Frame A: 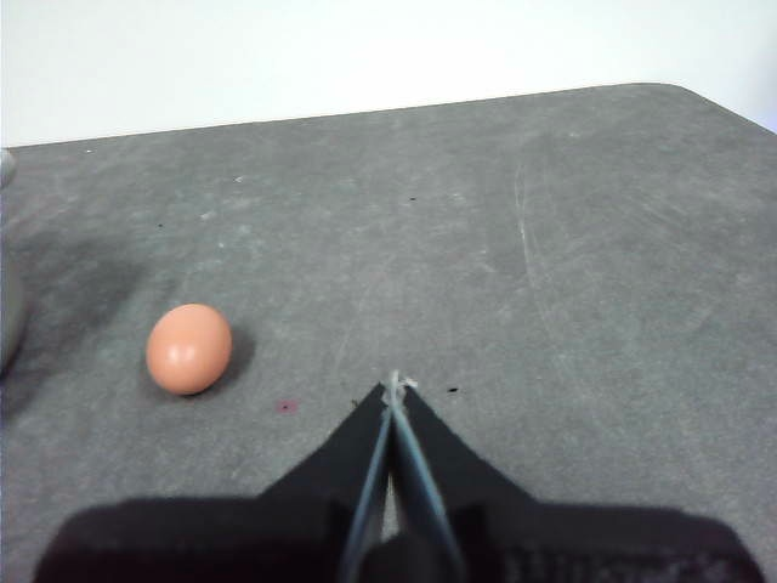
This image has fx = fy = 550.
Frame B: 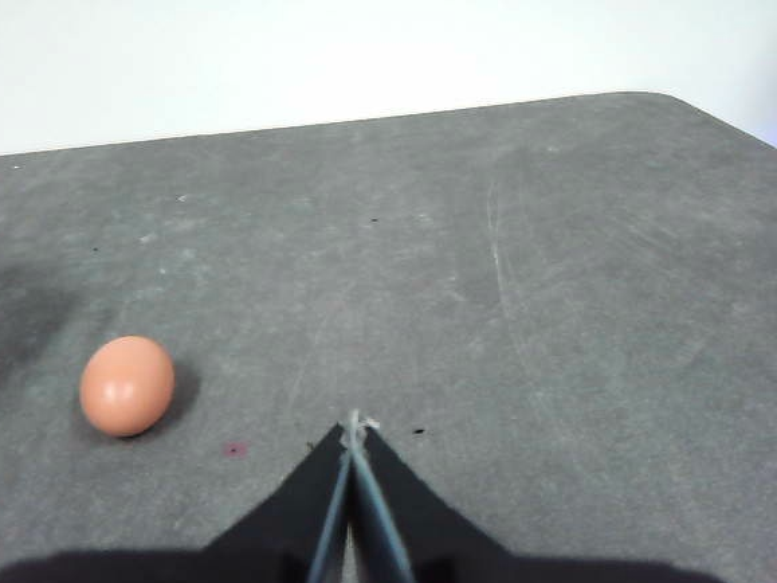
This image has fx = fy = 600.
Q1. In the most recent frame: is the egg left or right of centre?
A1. left

